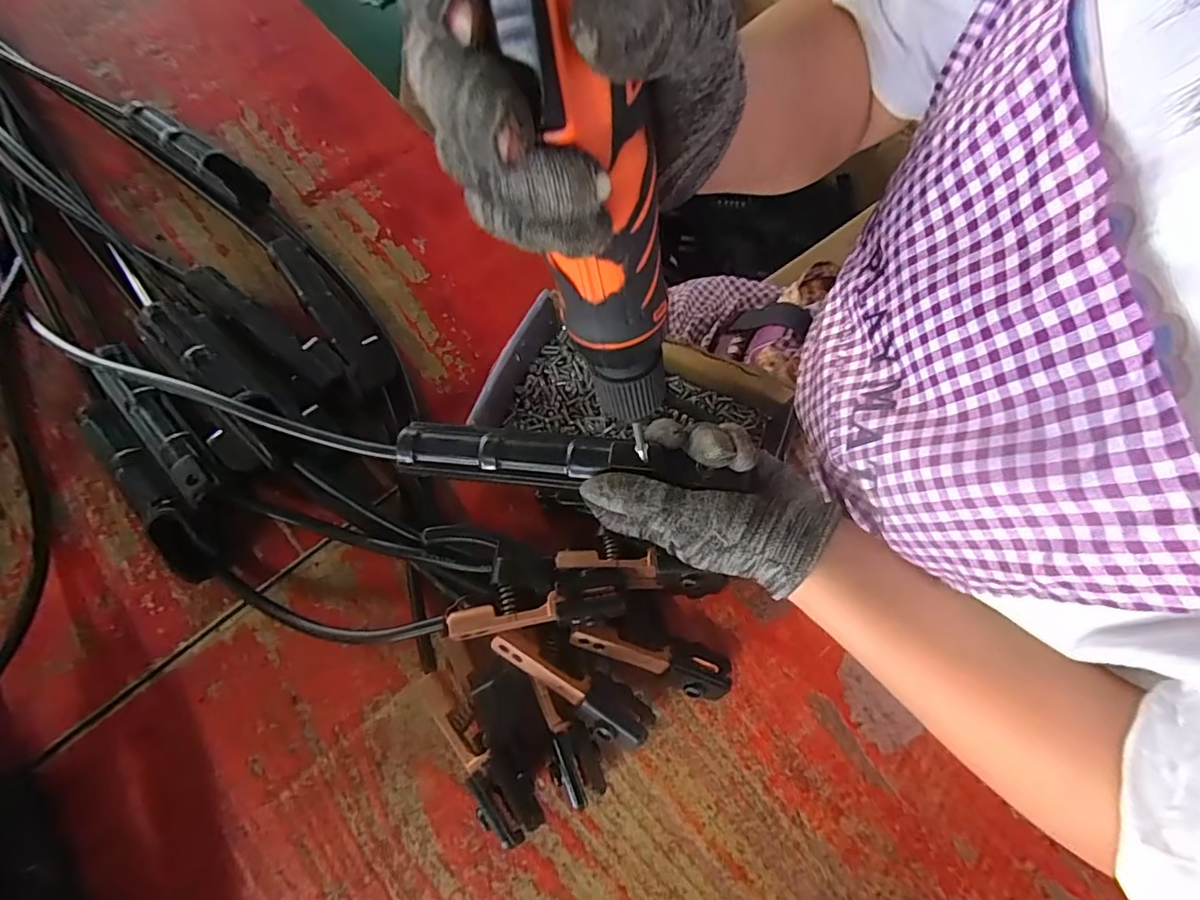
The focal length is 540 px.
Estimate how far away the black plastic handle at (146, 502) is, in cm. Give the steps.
Endpoints: (92, 403), (209, 578)
Physical span ≈ 14.7 cm
Span in the image = √((209 − 92)² + (578 − 403)²) = 211 px
Distance = focal length × physical span / span in the image = 540 × 14.7 / 211 = 37.6 cm
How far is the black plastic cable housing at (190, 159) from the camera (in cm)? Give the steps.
Endpoints: (123, 107), (269, 206)
Physical span ≈ 15.3 cm
Span in the image = √((269 − 123)² + (206 − 107)²) = 176 px
Distance = focal length × physical span / span in the image = 540 × 15.3 / 176 = 46.9 cm
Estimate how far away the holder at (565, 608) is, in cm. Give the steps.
Endpoints: (447, 617), (625, 592)
Physical span ≈ 10.9 cm
Span in the image = √((625 − 447)² + (617 − 592)²) = 180 px
Distance = focal length × physical span / span in the image = 540 × 10.9 / 180 = 32.7 cm
